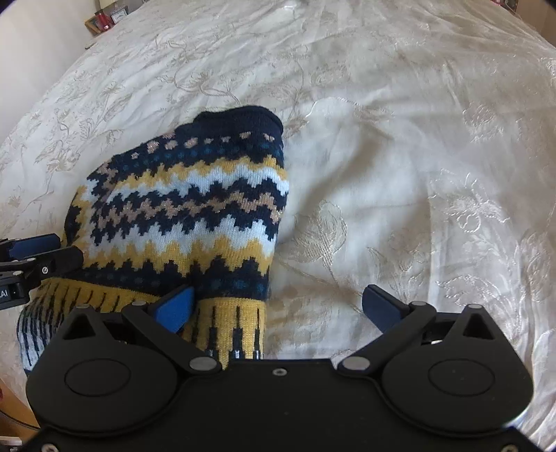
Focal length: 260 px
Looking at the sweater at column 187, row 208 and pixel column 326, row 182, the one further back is pixel column 326, row 182.
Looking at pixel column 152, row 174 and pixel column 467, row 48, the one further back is pixel column 467, row 48.
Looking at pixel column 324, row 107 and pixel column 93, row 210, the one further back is pixel column 324, row 107.
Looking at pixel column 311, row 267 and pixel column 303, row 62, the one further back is pixel column 303, row 62.
